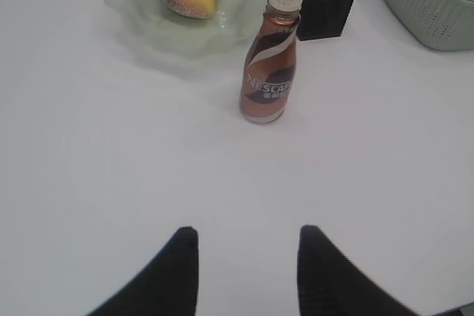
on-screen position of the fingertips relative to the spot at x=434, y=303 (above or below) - above
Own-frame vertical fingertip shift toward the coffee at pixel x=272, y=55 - up
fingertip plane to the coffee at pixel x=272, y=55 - 0.312 meters
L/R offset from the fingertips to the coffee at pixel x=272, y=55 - right by 0.027 meters
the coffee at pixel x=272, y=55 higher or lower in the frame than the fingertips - higher
